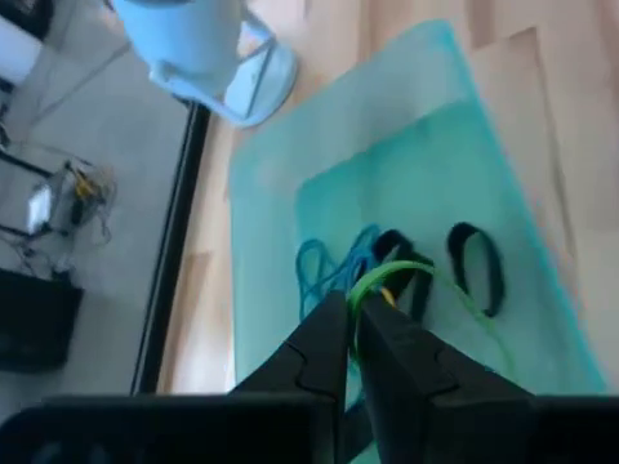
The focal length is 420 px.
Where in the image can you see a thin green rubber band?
(382,272)

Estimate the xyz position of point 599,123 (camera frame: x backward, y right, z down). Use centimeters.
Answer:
(-23.6, 16.6, -6.2)

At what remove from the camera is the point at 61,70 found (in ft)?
14.228

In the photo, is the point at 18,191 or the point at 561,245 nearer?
the point at 561,245

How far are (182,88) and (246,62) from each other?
0.332 ft

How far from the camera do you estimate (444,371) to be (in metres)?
0.064

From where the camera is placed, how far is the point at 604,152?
0.229m

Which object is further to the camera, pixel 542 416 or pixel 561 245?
pixel 561 245

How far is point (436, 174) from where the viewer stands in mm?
291

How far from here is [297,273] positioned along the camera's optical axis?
0.335m

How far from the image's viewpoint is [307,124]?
320 millimetres

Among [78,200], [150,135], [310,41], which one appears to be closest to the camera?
[310,41]

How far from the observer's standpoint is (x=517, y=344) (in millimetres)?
222

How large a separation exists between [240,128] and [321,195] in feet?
0.550

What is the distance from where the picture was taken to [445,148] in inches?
11.58

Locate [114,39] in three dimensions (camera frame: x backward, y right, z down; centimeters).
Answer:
(-369.7, -172.9, -170.5)

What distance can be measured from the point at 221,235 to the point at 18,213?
3634mm

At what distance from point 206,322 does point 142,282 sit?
1.874 meters
